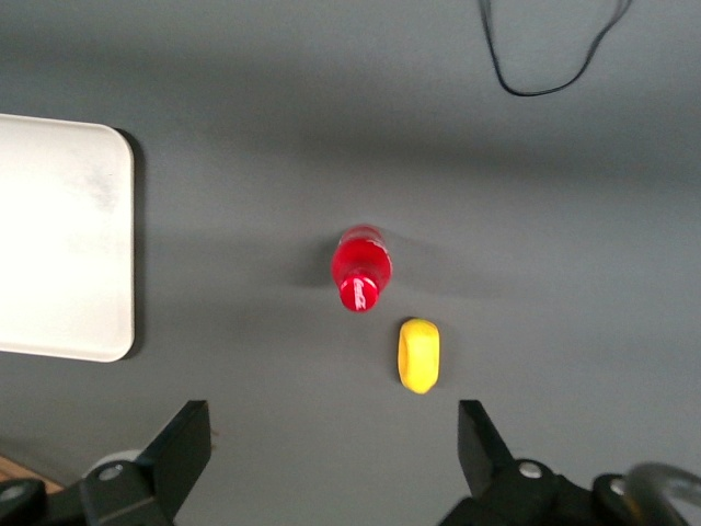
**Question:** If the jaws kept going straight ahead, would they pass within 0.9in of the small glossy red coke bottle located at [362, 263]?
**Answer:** No

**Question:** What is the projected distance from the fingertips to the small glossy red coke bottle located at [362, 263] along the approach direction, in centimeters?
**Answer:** 16.3cm

